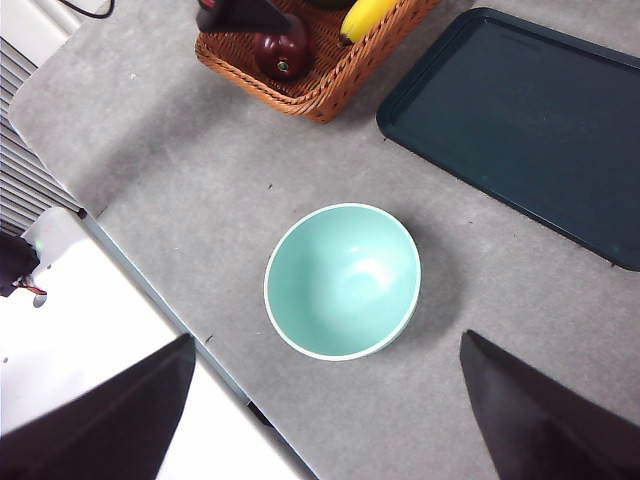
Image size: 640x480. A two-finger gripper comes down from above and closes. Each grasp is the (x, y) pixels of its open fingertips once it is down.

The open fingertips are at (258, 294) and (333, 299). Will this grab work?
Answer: Yes

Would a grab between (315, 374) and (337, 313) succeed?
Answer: Yes

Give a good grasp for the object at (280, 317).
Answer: [[323, 372], [348, 316]]

